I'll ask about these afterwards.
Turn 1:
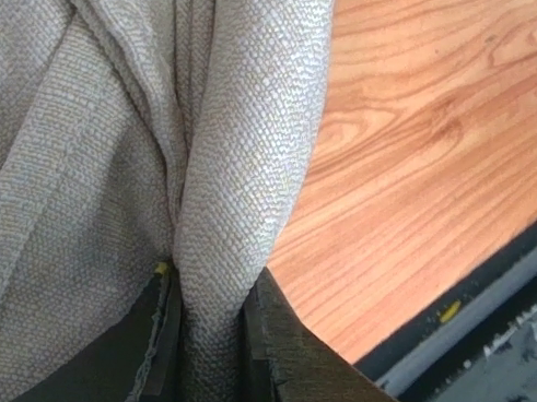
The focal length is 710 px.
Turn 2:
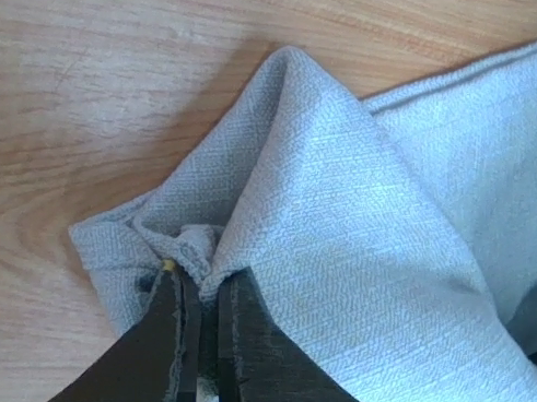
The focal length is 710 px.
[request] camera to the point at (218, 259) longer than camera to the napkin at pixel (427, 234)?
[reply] nope
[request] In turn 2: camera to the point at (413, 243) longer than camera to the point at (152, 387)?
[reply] yep
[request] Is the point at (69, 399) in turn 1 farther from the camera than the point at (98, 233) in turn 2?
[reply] nope
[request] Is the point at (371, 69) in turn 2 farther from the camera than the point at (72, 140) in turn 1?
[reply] yep
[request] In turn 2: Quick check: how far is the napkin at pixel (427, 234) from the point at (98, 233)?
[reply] around 8.5 cm
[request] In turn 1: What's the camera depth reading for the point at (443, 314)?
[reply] around 27.3 cm
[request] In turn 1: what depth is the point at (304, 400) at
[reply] around 8.0 cm
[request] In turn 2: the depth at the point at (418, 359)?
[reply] around 17.8 cm
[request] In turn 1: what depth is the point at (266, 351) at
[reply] around 9.6 cm
